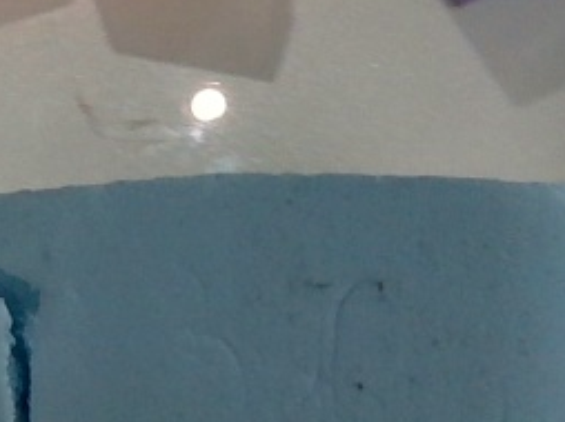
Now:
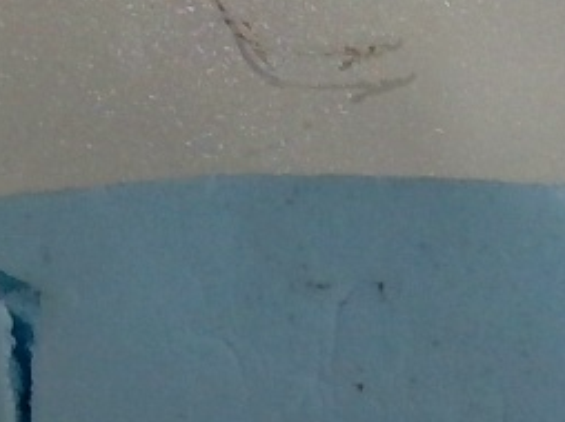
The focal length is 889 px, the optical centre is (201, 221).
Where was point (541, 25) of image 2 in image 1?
[230, 124]
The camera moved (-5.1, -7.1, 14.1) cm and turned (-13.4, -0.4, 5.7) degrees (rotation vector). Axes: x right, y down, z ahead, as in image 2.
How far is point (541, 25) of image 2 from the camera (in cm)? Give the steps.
In image 1: (230, 124)
Lens distortion: small
Without the rotation = (230, 124) rotated by (13.4, 0.4, -5.7) degrees = (217, -99)
Parallax in x = 217 - 541 = -324 px
Pixels from centre = 217 - 201 = 16 px
Depth = (focal length * move right - pixels from centre * move ahead) / parallax = (889 * (-5.1) - 16 * 14.1) / (-324) = (-4533.9 - 225.6) / (-324) = -4759.5 / (-324) = 14.7 cm
